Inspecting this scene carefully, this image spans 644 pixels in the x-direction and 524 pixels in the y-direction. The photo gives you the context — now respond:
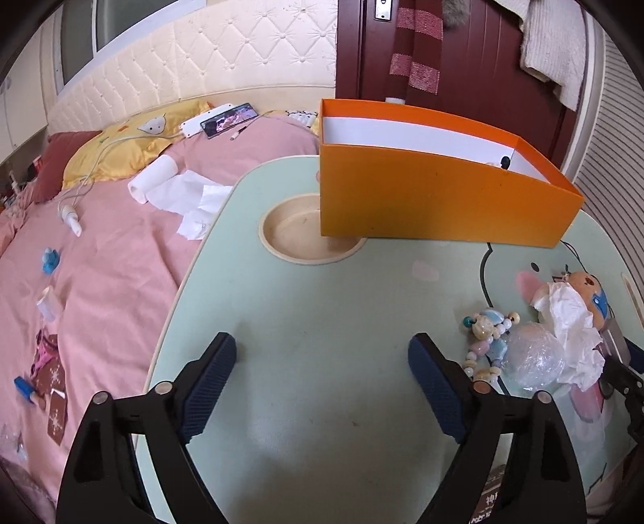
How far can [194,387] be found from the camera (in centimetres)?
6.9

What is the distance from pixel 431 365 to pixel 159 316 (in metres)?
0.246

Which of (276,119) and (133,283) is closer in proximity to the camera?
(133,283)

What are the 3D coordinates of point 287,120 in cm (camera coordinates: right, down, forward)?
(-8.1, -36.8, 52.8)

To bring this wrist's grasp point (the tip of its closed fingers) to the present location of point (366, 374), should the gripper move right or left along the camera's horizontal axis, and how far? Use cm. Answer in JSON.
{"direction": "right", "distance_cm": 2.2}

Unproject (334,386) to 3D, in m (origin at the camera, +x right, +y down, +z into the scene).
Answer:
(0.006, 0.053, 0.105)

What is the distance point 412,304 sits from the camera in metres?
0.133

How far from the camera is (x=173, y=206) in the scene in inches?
12.53

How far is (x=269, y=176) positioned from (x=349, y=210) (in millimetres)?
115

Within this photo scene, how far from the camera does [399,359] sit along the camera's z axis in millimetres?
113

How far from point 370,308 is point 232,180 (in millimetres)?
333

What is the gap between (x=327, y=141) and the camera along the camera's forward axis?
0.725 ft

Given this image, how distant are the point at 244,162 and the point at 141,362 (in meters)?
0.356

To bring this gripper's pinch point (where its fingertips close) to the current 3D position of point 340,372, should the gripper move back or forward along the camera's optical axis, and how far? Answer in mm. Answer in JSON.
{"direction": "back", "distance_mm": 21}

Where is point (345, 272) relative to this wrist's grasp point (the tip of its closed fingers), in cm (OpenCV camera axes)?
(1.5, -3.3, 1.8)

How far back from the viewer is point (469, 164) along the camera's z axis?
0.369 ft

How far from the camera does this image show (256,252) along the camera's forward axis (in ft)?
0.523

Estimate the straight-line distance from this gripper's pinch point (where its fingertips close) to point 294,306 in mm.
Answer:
21

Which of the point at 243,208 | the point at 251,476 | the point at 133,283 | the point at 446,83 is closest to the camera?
the point at 251,476

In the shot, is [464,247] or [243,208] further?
[243,208]

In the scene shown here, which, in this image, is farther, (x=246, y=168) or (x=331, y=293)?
(x=246, y=168)

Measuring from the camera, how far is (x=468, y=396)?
0.063 meters

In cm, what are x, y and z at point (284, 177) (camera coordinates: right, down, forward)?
(-3.4, -8.8, 22.2)

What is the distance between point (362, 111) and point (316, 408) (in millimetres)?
238

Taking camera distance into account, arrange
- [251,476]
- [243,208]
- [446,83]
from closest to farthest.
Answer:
1. [251,476]
2. [243,208]
3. [446,83]

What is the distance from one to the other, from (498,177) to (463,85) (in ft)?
2.096

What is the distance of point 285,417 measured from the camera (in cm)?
9.6
